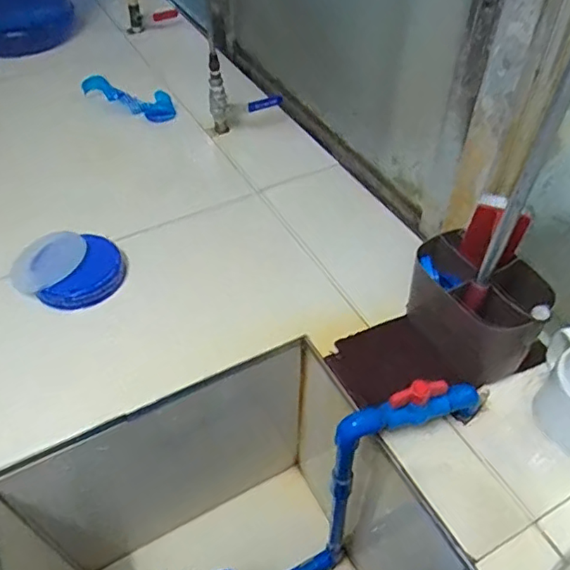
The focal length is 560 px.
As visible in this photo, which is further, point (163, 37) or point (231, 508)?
point (163, 37)

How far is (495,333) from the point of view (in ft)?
1.998

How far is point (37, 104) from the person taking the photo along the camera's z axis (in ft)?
4.070

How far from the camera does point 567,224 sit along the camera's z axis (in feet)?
2.025

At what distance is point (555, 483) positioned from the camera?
1.897 ft

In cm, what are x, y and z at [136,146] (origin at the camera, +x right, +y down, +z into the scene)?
(-30.6, -28.6, 115.0)

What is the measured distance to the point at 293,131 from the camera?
102.8cm

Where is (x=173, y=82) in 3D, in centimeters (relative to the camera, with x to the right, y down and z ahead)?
(-30.3, -55.0, 152.0)

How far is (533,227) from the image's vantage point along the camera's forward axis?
2.163ft

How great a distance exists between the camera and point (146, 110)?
108.3cm

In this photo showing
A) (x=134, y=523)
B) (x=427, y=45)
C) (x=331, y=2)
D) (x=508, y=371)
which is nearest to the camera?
(x=508, y=371)

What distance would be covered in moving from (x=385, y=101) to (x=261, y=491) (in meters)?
0.680

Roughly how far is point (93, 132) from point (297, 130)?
46.1 centimetres

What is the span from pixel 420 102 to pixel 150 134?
56.4 centimetres

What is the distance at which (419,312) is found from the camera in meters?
0.676

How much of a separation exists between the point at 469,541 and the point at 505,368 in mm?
203

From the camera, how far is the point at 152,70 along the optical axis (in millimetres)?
1461

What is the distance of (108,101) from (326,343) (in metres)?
0.741

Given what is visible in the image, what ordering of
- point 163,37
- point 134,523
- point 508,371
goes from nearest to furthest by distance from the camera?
point 508,371
point 134,523
point 163,37

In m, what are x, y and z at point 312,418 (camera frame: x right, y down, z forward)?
(0.048, 0.232, 0.976)

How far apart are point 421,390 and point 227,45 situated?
96.5 centimetres

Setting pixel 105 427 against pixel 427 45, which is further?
pixel 427 45

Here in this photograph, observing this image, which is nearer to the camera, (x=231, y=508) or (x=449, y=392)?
(x=449, y=392)
